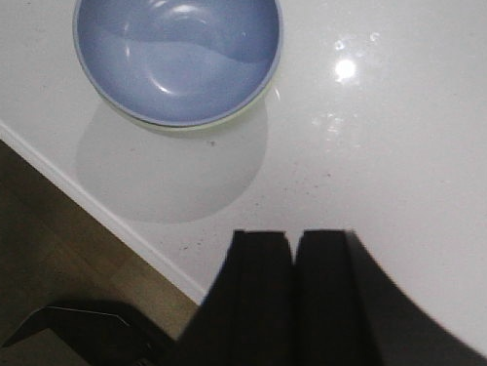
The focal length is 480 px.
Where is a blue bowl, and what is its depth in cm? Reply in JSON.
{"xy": [178, 20], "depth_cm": 37.3}
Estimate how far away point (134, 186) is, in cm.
34.9
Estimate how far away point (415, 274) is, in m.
0.329
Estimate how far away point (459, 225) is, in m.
0.343
